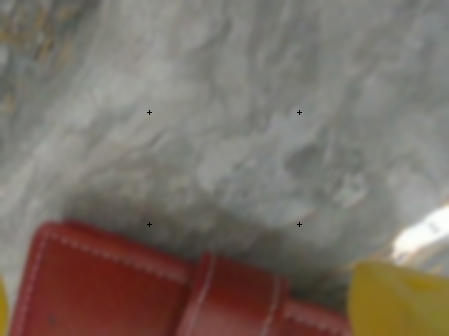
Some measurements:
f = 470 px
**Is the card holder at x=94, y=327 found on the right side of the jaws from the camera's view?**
no

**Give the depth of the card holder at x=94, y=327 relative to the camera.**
roughly 0.121 m

